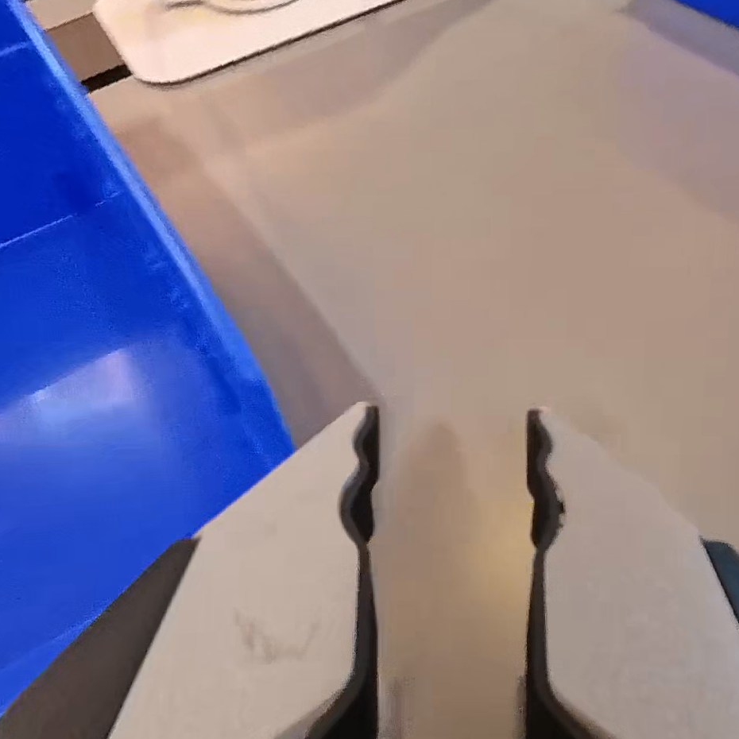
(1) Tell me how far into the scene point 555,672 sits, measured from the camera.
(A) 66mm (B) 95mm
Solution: A
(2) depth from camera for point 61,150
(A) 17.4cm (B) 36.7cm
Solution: B
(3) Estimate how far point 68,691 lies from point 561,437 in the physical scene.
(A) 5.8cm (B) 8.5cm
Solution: B
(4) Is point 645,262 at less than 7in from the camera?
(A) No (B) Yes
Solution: A
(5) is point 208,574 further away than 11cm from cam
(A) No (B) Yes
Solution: A
